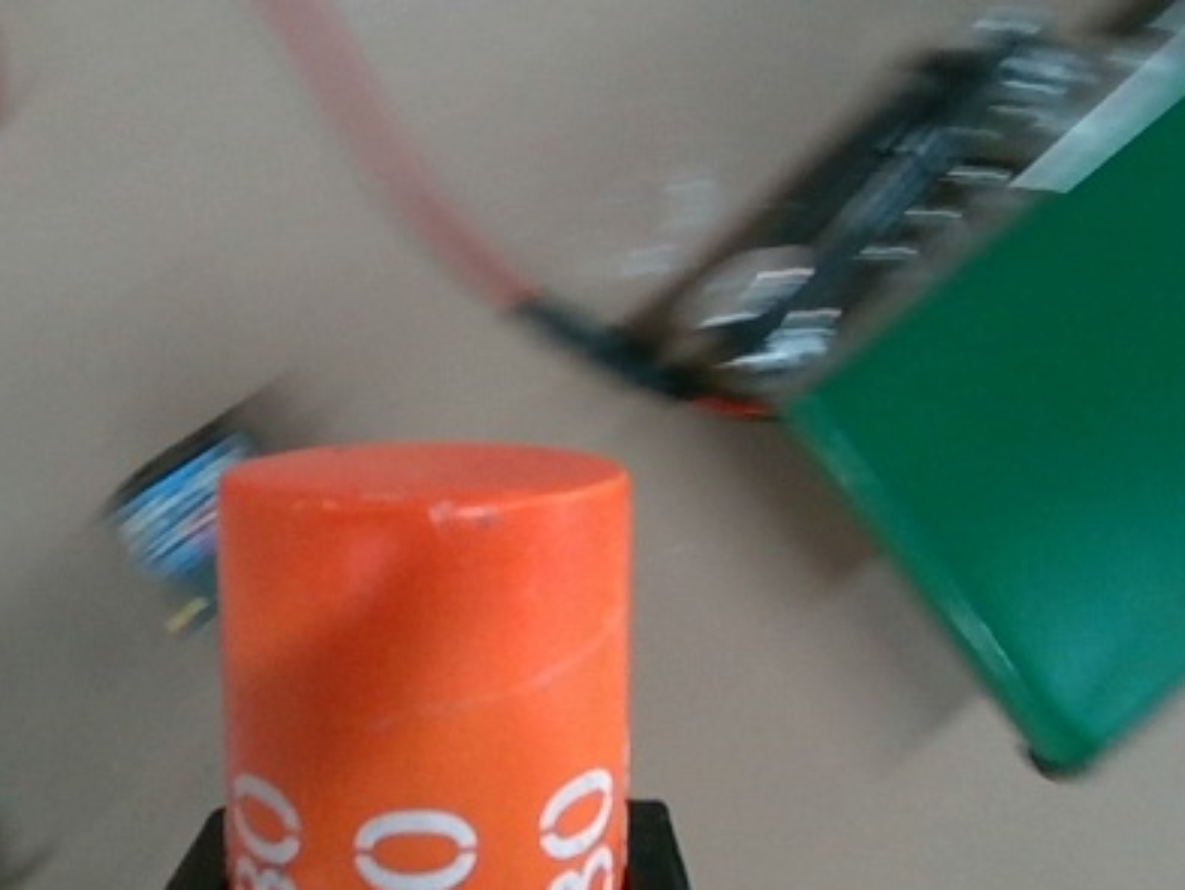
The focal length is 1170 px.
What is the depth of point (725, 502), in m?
0.359
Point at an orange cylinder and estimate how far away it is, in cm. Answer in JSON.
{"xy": [426, 598], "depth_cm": 10.9}
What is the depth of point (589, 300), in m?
0.332
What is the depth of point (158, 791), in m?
0.342
